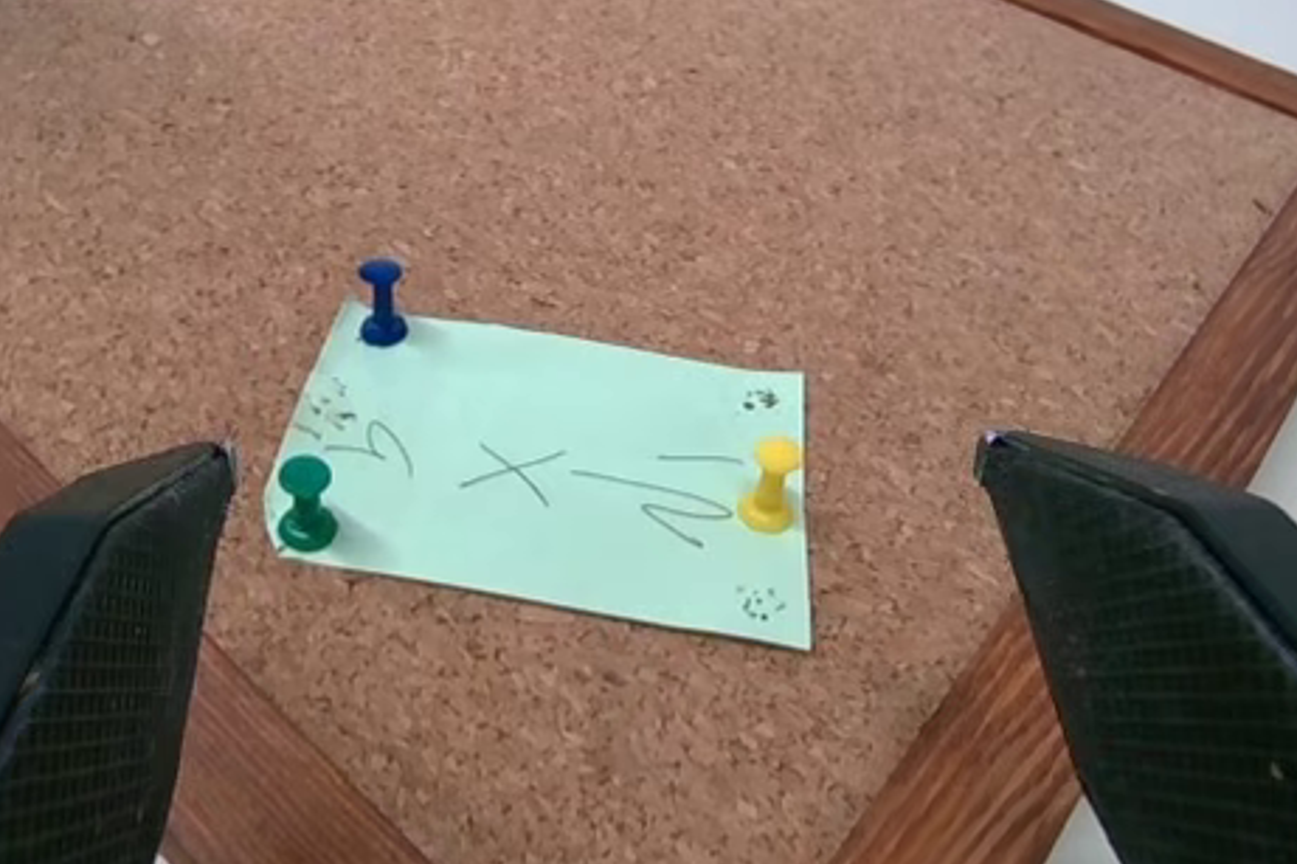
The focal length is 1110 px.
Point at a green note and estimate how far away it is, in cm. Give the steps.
Location: (555, 471)
Opposite edges: (287, 426), (806, 513)
Size in pixels = √((806 − 287)² + (513 − 426)²) = 526 px
Actual size ≈ 7.6 cm
Distance = focal length × actual size / size in pixels = 1110 × 7.6 / 526 = 16.0 cm
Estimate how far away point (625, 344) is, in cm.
18.1
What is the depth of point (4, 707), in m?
0.061
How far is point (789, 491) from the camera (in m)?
0.161
